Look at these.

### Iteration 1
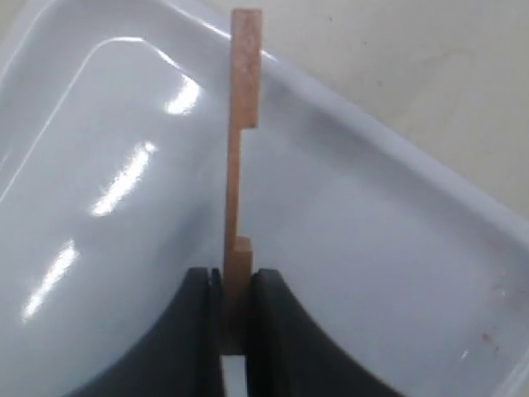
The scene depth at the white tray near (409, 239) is 17.2 centimetres.
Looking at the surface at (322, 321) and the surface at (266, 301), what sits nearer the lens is the surface at (266, 301).
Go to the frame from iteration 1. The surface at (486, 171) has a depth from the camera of 17.2 centimetres.
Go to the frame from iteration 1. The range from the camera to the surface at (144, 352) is 8.0 centimetres.

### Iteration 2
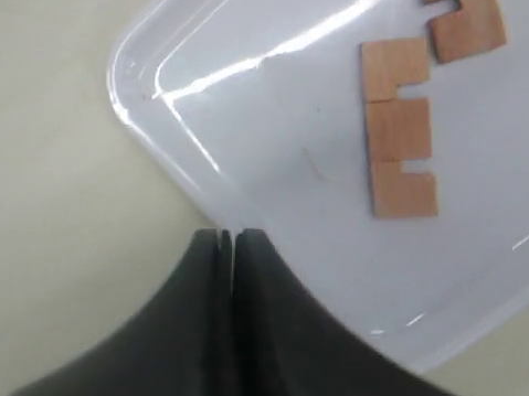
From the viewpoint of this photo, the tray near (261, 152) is 23.2 centimetres away.
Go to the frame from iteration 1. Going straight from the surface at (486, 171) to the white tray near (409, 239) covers 3.3 centimetres.
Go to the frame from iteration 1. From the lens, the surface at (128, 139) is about 15.9 centimetres away.
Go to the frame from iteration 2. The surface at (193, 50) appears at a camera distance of 22.4 centimetres.
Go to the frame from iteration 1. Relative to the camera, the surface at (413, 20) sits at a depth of 16.3 centimetres.
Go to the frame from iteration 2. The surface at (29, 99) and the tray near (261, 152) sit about 10.7 centimetres from each other.
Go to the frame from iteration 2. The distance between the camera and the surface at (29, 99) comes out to 23.6 centimetres.
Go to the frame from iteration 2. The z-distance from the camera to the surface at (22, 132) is 24.0 centimetres.
